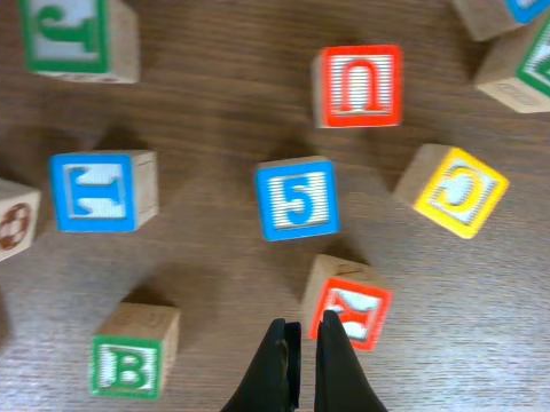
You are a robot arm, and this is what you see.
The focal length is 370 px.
The distance between the lens and the point at x=207, y=252 is 18.7 cm.
The point at x=419, y=372 lies at roughly 20.1 cm from the camera.
The red-faced cube near x=351, y=303 lies at roughly 16.0 cm from the camera.
In this photo, of the point at x=308, y=188 and the point at x=285, y=385, the more distant one is the point at x=308, y=188.
Between the point at x=481, y=371 and the point at x=429, y=97, the one closer to the camera is the point at x=429, y=97.
